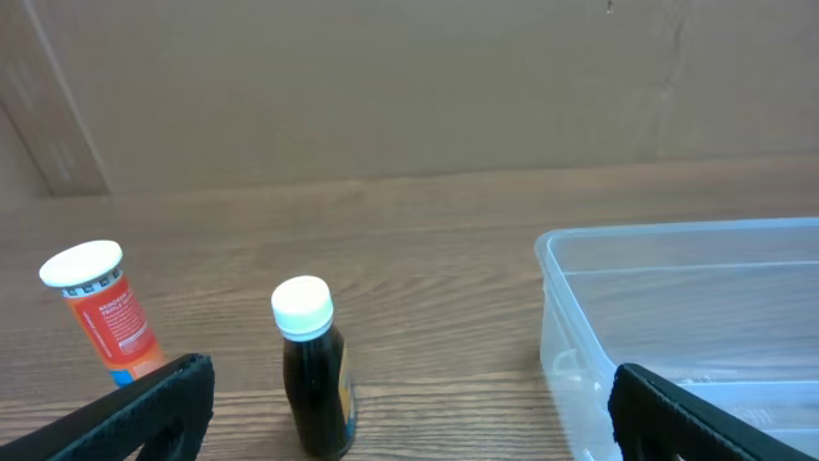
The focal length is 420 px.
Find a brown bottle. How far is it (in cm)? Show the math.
Location: (316, 379)
Edges: (283, 373), (346, 363)
Span in pixels = √((346 - 283)² + (373 - 363)²) = 64 px
Real span ≈ 3.3 cm
Depth = focal length × real span / span in pixels = 420 × 3.3 / 64 = 21.7 cm
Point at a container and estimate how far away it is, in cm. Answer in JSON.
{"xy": [681, 299], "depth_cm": 29.4}
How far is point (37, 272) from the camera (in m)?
0.446
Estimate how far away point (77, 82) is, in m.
0.544
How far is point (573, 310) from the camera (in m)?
0.216
